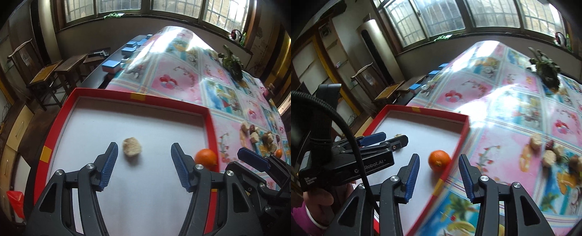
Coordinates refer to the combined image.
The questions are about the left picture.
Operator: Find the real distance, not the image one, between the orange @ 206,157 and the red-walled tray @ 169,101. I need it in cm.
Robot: My estimate is 11.2 centimeters.
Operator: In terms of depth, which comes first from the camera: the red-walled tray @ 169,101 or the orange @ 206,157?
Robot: It looks like the orange is nearer.
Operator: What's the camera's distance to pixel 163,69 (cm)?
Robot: Estimated at 26.2 centimeters.
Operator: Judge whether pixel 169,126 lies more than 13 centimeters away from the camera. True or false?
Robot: True
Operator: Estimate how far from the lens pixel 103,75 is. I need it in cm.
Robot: It's roughly 26.8 centimeters from the lens.
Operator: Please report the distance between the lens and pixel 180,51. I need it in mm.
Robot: It's roughly 306 millimeters from the lens.
